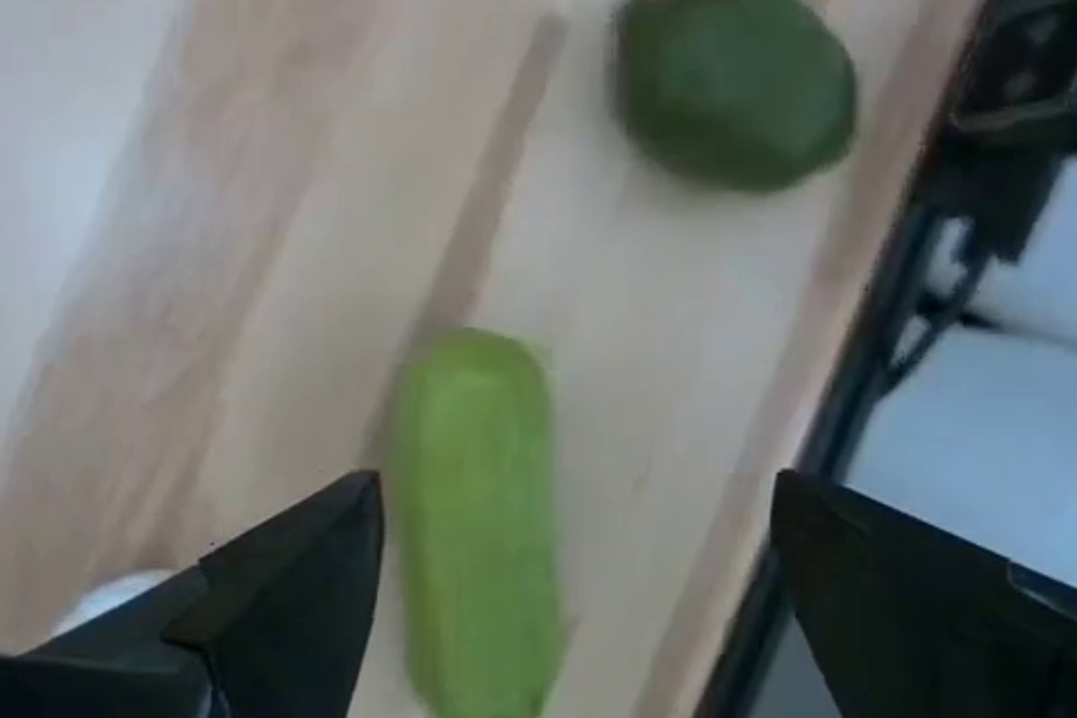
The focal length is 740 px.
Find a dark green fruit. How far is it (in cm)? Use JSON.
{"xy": [737, 78], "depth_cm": 19.4}
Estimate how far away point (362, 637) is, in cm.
9.6
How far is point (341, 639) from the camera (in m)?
0.087
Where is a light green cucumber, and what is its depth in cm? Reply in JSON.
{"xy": [478, 535], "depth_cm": 19.2}
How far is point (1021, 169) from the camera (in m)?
0.231
